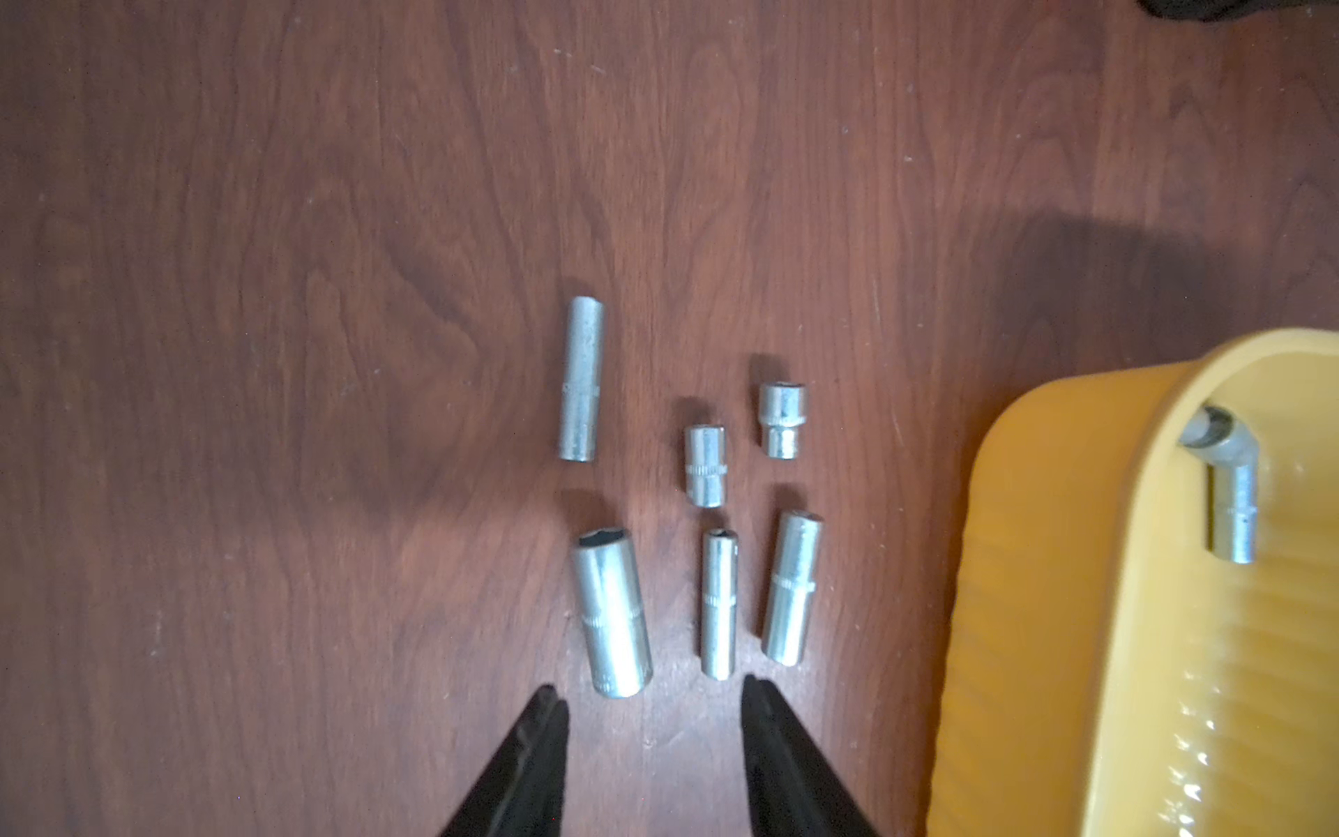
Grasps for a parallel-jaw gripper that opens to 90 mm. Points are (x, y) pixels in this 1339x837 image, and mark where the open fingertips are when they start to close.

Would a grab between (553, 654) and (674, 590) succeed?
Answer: Yes

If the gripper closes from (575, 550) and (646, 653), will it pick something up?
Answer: No

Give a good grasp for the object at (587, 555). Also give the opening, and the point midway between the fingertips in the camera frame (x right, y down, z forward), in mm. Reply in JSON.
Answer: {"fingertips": [[547, 619], [672, 587]], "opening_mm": 42, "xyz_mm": [-17, 55, 158]}

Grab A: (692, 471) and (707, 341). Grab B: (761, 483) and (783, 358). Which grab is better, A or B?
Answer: B

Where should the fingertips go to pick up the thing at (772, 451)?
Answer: [[736, 422], [811, 417]]

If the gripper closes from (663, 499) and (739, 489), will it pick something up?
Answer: Yes

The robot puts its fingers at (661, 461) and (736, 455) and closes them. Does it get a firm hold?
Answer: Yes

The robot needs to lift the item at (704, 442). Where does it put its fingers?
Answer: [[663, 466], [737, 454]]

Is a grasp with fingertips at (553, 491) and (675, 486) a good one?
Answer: No

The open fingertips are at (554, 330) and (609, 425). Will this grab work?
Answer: No

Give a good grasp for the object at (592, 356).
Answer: [[529, 375], [634, 382]]

